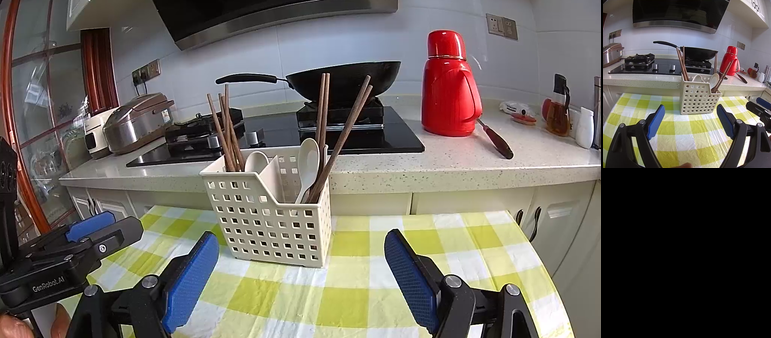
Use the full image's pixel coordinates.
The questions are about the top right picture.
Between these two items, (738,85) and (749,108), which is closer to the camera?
(749,108)

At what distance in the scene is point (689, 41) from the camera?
0.81 m

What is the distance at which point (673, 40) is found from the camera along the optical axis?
77.7 centimetres

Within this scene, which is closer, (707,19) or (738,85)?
(738,85)

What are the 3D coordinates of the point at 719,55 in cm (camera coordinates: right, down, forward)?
(42.0, -37.6, 92.4)

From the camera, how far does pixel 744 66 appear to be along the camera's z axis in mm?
1045

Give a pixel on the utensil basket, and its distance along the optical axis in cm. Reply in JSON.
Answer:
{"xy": [698, 99], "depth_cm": 27.1}

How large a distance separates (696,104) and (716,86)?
111 mm

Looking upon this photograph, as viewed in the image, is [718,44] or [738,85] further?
[718,44]

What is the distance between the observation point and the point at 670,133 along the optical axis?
0.716 ft

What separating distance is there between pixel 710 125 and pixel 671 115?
15.4 centimetres

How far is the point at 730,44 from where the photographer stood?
86.5cm

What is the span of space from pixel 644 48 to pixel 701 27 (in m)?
0.66

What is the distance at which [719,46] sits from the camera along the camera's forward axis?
867mm

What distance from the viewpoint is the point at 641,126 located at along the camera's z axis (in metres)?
0.06

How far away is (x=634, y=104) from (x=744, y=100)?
0.66m

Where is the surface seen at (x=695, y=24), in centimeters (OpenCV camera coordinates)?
(7.3, -59.3, 63.8)

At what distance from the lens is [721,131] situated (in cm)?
23.7

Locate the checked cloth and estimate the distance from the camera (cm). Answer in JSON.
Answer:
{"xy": [678, 135], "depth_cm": 21.4}
